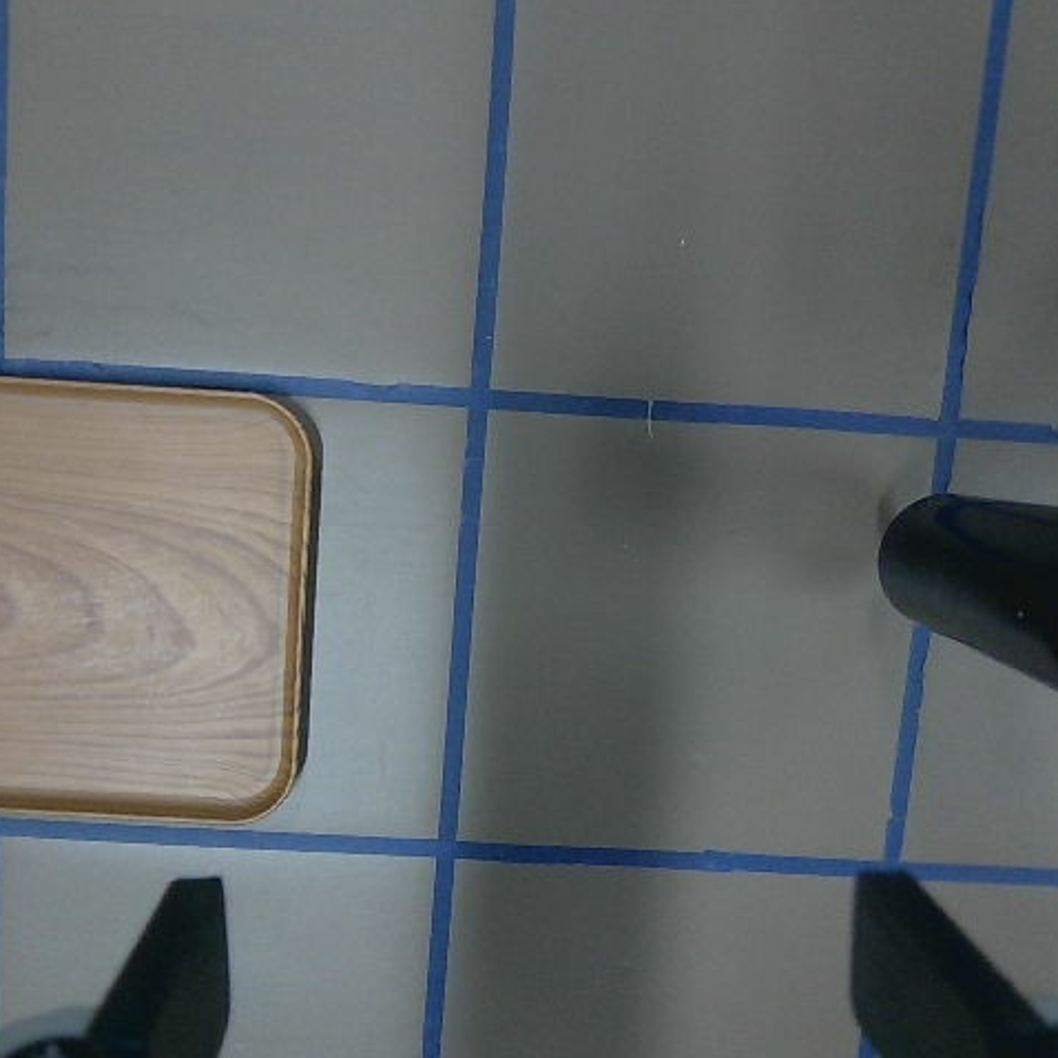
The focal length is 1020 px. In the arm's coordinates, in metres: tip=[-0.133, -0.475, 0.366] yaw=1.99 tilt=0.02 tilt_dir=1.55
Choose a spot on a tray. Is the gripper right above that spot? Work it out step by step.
Tray: pixel (27, 592)
Where the gripper would land: (463, 559)
Error right in the picture ≈ -0.223 m
Error up in the picture ≈ -0.013 m
Picture right, in the arm's axes = (cos(yaw), sin(yaw)) = (cos(1.99), sin(1.99)) = (-0.407, 0.913)
Picture up, in the arm's axes = (-sin(yaw), cos(yaw)) = (-0.913, -0.407)
Move = error right · picture right + error up · picture up = -0.223 · (-0.407, 0.913) + (-0.013) · (-0.913, -0.407) = (0.103, -0.198) m
New position = tip + move = (-0.133, -0.475) + (0.103, -0.198) = (-0.030, -0.673) m
Distance to move = √(0.103² + (-0.198)²) = 0.223 m
Lined up (within 0.02 m)? 0.223 ≥ 0.02, so no
